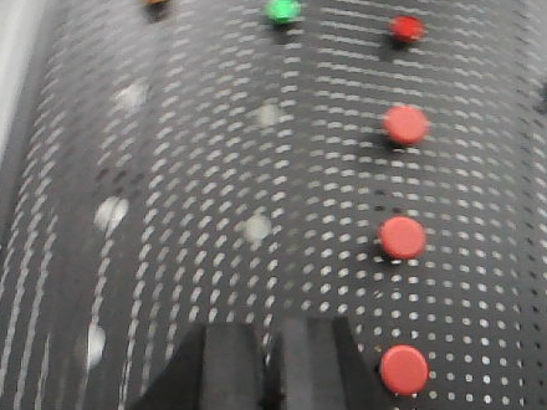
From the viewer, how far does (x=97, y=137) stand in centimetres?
54.7

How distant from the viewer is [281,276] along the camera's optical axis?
52.0 cm

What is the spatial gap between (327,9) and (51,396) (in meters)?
0.444

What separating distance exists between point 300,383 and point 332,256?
0.443 metres

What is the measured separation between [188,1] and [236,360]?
1.857ft

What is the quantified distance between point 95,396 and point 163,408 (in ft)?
1.386

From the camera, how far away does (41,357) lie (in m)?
0.477

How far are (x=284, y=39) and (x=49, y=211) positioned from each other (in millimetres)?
278

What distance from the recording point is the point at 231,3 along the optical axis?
617 mm

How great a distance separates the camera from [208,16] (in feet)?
1.995

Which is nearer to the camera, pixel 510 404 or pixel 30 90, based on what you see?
pixel 510 404

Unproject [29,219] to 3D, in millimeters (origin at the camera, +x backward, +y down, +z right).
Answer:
(-515, 12, -206)

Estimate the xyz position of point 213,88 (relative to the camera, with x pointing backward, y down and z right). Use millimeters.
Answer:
(-578, -110, -57)

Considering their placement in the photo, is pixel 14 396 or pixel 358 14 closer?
pixel 14 396

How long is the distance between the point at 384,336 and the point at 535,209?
192 mm

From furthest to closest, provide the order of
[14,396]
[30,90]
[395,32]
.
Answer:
[395,32] → [30,90] → [14,396]

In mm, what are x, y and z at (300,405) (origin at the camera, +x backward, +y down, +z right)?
(-87, 29, 4)

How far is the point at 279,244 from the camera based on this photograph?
530 mm

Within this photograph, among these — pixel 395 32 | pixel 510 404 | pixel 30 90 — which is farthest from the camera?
pixel 395 32

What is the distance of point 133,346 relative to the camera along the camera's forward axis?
487 millimetres

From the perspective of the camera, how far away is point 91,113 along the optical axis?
555 millimetres

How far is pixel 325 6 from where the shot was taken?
0.629 meters

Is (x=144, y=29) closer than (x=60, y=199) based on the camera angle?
No
